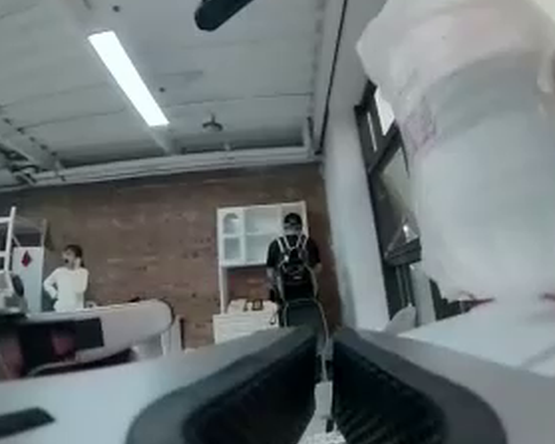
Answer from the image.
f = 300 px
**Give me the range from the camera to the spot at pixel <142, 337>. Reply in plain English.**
Maybe 0.7 feet.

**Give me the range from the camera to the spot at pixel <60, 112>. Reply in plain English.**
Maybe 9.6 feet.

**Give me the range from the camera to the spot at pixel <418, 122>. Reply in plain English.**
Maybe 1.1 feet.

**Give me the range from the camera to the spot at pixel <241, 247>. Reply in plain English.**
Maybe 10.9 feet.

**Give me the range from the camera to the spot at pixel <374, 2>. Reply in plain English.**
Maybe 5.1 feet.

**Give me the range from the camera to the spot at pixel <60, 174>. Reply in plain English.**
Maybe 11.8 feet.

